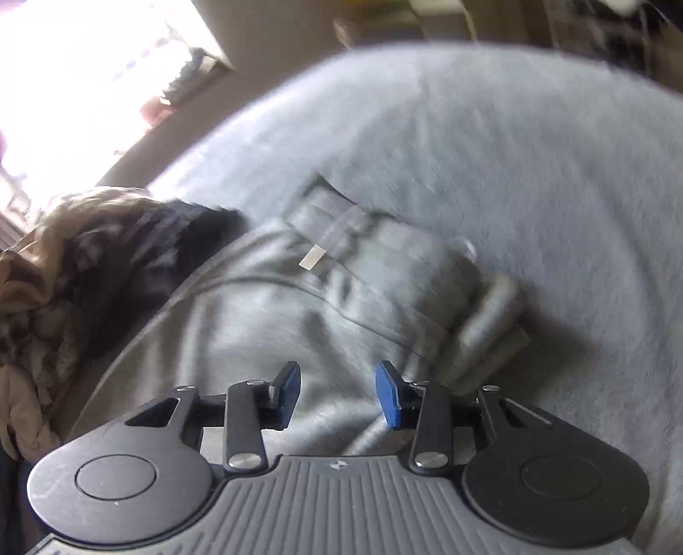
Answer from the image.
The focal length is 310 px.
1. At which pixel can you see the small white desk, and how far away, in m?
No small white desk visible.
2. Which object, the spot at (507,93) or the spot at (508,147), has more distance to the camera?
spot at (507,93)
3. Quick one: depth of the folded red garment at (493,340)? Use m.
Can't see any folded red garment.
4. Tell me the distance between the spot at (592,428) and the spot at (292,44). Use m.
1.797
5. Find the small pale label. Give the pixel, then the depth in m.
(311,258), 0.230 metres
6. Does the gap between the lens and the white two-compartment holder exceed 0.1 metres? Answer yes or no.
Not in the image.
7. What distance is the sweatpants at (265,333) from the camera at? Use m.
0.221
